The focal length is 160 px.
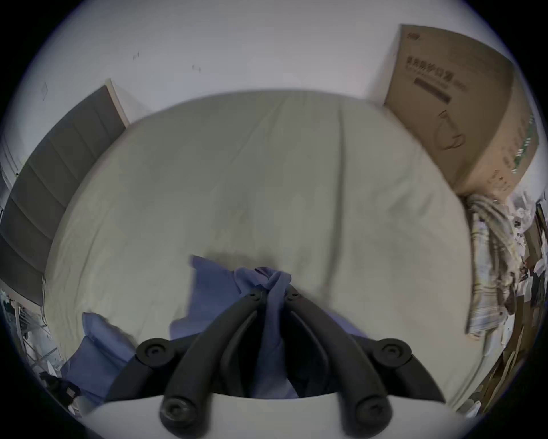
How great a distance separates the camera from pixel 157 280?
0.623ft

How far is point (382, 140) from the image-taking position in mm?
355

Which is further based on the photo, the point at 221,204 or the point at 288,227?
the point at 221,204

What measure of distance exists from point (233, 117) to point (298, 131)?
0.221 meters

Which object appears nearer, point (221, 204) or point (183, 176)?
point (221, 204)

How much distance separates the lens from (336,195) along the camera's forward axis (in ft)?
0.838

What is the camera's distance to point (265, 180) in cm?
27.7

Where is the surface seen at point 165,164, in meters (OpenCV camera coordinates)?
(-0.265, -0.135, 0.326)

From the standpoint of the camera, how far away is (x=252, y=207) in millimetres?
248

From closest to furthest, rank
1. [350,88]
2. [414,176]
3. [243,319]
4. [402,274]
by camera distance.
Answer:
[243,319] < [402,274] < [414,176] < [350,88]

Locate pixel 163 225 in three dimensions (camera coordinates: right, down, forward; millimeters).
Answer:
(-188, 10, 237)

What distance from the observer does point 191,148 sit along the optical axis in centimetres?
34.9

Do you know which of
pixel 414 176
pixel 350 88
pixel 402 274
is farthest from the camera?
pixel 350 88

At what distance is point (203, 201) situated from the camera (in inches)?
10.20

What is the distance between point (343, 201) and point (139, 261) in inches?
14.05

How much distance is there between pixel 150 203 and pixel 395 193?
0.485 meters

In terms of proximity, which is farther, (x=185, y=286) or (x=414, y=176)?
(x=414, y=176)

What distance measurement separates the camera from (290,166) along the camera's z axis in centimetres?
29.3

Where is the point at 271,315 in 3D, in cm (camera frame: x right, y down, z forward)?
(-0.1, 5.8, 8.7)

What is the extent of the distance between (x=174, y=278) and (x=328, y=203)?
0.258m

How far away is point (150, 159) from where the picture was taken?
34.9cm

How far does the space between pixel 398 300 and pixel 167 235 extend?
14.41 inches

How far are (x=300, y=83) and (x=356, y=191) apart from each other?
2.150 feet
